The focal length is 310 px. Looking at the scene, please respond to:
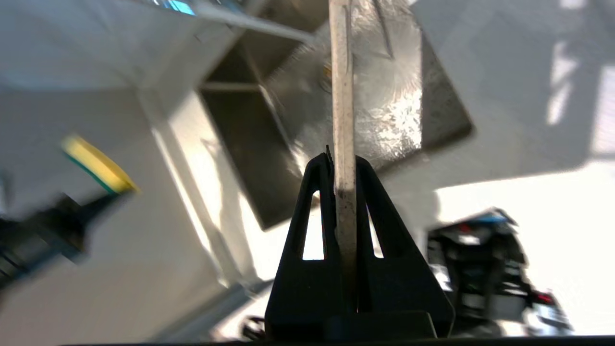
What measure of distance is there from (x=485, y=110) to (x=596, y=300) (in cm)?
26.9

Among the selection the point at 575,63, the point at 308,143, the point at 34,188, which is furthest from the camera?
the point at 308,143

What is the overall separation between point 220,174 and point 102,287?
13.65 inches

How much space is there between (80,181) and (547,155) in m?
0.868

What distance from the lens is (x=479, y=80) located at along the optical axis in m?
0.419

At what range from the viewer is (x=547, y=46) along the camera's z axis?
367 millimetres

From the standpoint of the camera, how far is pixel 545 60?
37.2 centimetres

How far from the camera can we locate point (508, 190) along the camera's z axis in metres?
0.417

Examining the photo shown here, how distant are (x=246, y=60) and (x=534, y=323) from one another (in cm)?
71.9

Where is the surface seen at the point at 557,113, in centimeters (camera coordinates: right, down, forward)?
(30.5, -7.5, 37.3)

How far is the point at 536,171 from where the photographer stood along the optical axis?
394mm

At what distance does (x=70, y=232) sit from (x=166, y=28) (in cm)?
46.1

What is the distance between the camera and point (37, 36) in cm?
54.0

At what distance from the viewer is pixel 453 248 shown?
0.465 m

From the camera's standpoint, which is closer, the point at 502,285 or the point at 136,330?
the point at 502,285

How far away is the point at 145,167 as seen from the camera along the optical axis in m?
0.796

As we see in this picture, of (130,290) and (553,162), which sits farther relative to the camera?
(130,290)

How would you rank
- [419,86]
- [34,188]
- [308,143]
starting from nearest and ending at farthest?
[419,86], [34,188], [308,143]

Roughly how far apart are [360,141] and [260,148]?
0.370m

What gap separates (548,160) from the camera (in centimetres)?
38.5

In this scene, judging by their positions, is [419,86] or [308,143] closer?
[419,86]

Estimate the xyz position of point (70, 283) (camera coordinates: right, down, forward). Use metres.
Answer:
(-0.480, 0.219, 0.620)

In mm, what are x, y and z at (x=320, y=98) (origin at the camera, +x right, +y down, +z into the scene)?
(31, -201, 818)
